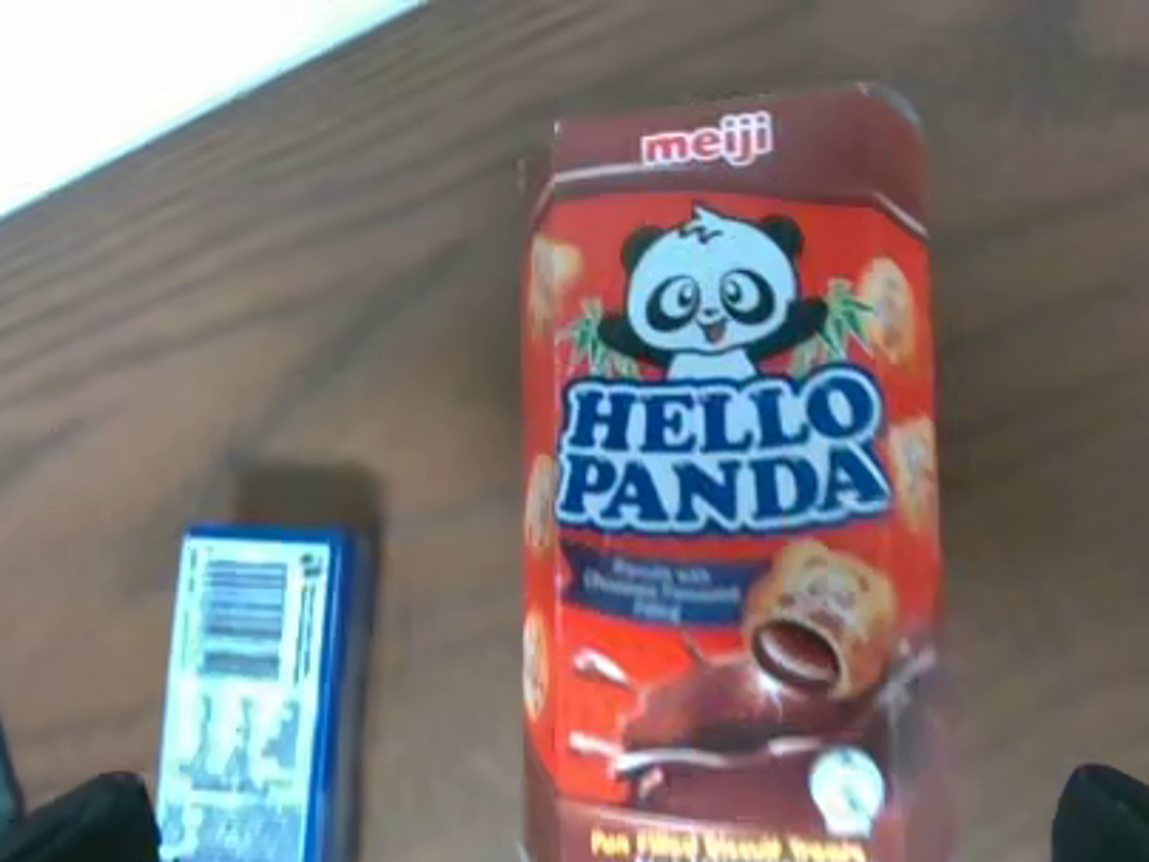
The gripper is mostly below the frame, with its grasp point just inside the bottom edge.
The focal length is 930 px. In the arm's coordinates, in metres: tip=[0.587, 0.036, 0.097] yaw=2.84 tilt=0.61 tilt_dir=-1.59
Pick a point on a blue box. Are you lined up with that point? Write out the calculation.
Blue box: at (257, 715)
Where the gripper would land if lowered vertically: (664, 771)
Offset right in the picture ≈ -0.087 m
Offset up in the picture ≈ 0.006 m
Picture right, in the arm's axes = (cos(yaw), sin(yaw)) = (cos(2.84), sin(2.84)) = (-0.955, 0.297)
Picture up, in the arm's axes = (-sin(yaw), cos(yaw)) = (-0.297, -0.955)
Move = offset right × picture right + offset up × picture up = -0.087 × (-0.955, 0.297) + 0.006 × (-0.297, -0.955) = (0.081, -0.032) m
Goal = tip + move = (0.587, 0.036) + (0.081, -0.032) = (0.668, 0.004) m
Length of the move = √(0.081² + (-0.032)²) = 0.087 m
Lined up (within 0.02 m)? 0.087 ≥ 0.02, so no
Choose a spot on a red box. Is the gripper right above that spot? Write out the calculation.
Red box: at (726, 499)
Where the gripper would land if lowered vertically: (664, 771)
Offset right in the picture ≈ 0.011 m
Offset up in the picture ≈ 0.045 m
Picture right, in the arm's axes = (cos(yaw), sin(yaw)) = (cos(2.84), sin(2.84)) = (-0.955, 0.297)
Picture up, in the arm's axes = (-sin(yaw), cos(yaw)) = (-0.297, -0.955)
Move = offset right × picture right + offset up × picture up = 0.011 × (-0.955, 0.297) + 0.045 × (-0.297, -0.955) = (-0.024, -0.040) m
Goal = tip + move = (0.587, 0.036) + (-0.024, -0.040) = (0.563, -0.004) m
Length of the move = √((-0.024)² + (-0.040)²) = 0.047 m
Lined up (within 0.02 m)? 0.047 ≥ 0.02, so no
